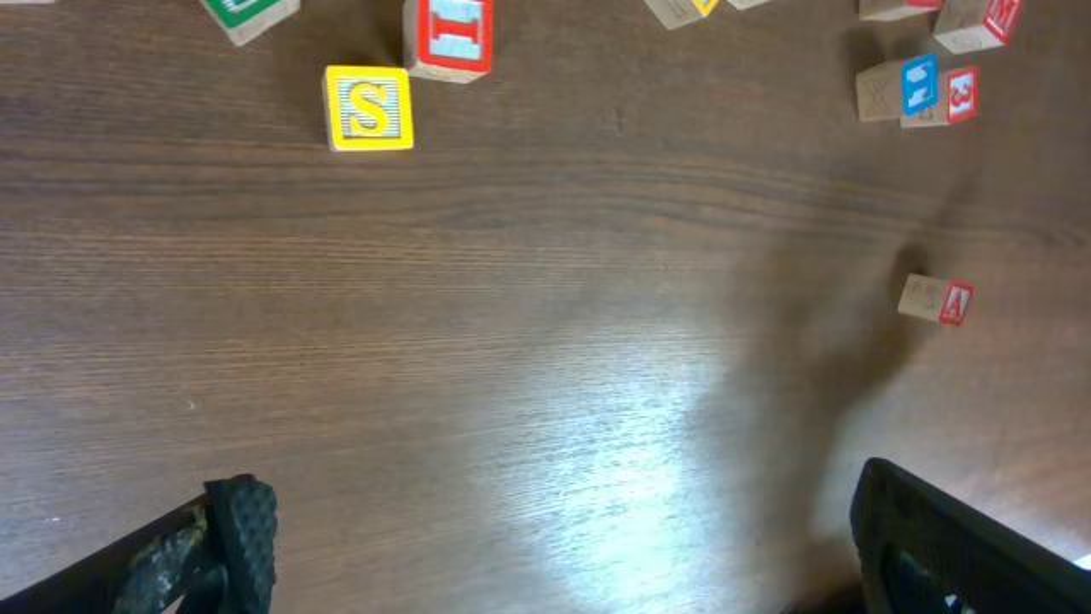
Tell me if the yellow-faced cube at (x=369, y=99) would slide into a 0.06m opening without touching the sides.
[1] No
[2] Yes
[2]
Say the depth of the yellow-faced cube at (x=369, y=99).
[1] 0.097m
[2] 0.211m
[2]
